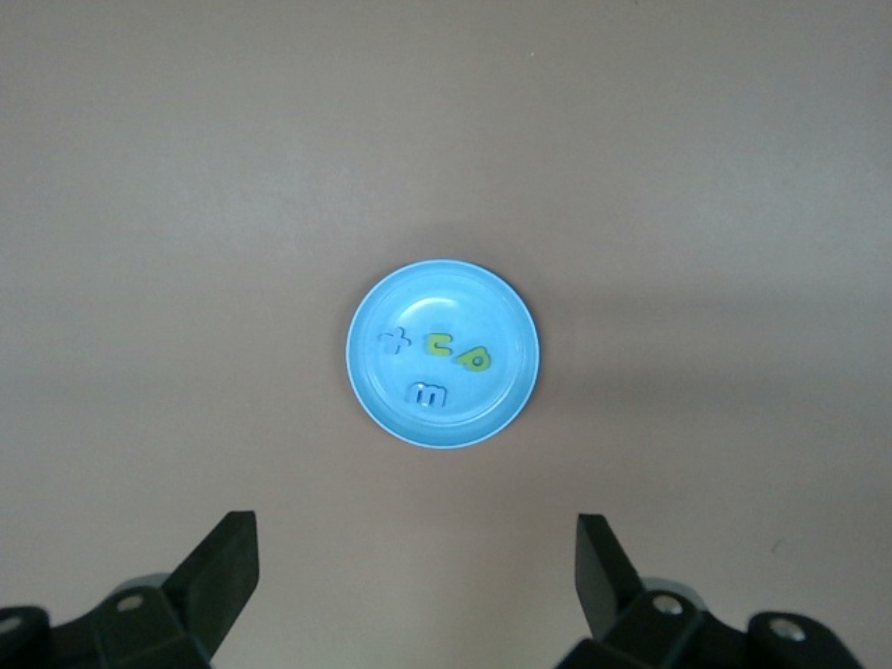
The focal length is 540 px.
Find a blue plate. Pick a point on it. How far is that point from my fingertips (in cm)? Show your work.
Where the fingertips would meet: at (416, 544), depth ≈ 16.4 cm
Blue plate: at (441, 340), depth ≈ 57.6 cm
Ahead = object depth - fingertip depth = 57.6 - 16.4 = 41.2 cm
Right of the fingertips ≈ 0.0 cm
Down from the fingertips ≈ -6.2 cm
Total distance = √(ahead² + right² + down²) = √(41.2² + 0.0² + (-6.2)²) = 41.7 cm
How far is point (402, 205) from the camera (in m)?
0.56
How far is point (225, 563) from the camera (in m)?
0.13
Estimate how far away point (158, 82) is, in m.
0.54
